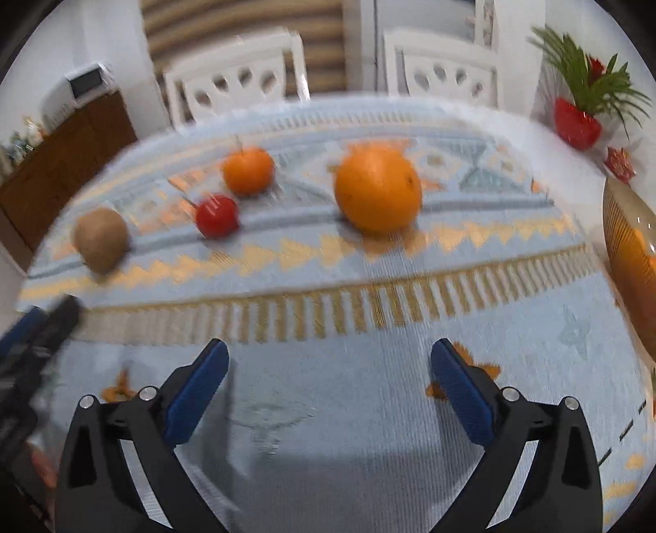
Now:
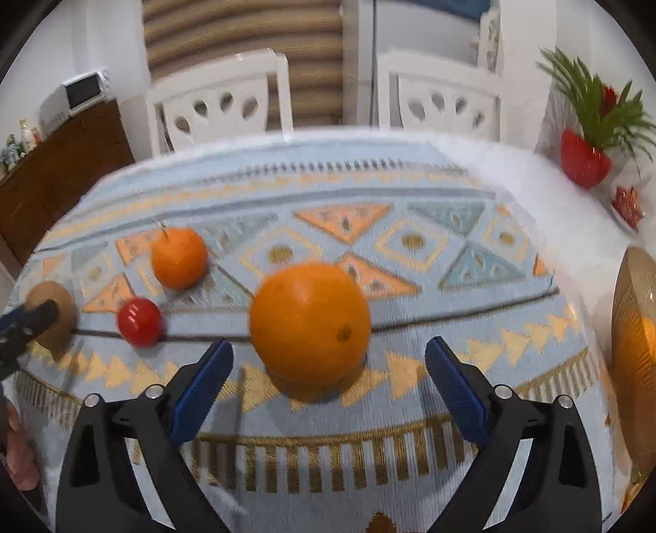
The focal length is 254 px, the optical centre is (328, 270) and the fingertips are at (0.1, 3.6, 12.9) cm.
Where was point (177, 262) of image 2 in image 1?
[251, 171]
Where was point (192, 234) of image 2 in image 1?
[263, 152]
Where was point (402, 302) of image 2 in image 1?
[435, 195]
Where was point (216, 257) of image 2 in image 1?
[278, 175]
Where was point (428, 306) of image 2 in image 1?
[454, 198]
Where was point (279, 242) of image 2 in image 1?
[332, 162]
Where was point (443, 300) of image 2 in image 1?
[465, 196]
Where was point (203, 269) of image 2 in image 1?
[269, 181]
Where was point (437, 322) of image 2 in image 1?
[463, 209]
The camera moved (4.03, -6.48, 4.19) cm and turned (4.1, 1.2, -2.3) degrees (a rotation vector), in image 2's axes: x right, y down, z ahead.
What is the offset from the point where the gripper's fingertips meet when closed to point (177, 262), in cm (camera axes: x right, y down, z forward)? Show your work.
In image 1: (251, 171)
Lens distortion: too large to triangulate
Depth by eye ≈ 14.7 cm
Right of the camera ≈ -10.0 cm
Down from the camera ≈ -0.6 cm
From the fingertips = (right, down, depth) − fingertips = (-10.0, -0.6, 14.7) − (0.1, 3.6, 12.9) = (-10.1, -4.2, 1.8) cm
Between the fingers? no
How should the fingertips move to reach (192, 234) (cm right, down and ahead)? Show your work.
In image 1: (263, 152)
Lens distortion: too large to triangulate
Depth by eye ≈ 15.9 cm
Right of the camera ≈ -9.5 cm
Down from the camera ≈ -2.6 cm
From the fingertips = (right, down, depth) − fingertips = (-9.5, -2.6, 15.9) − (0.1, 3.6, 12.9) = (-9.6, -6.2, 3.0) cm
Between the fingers? no
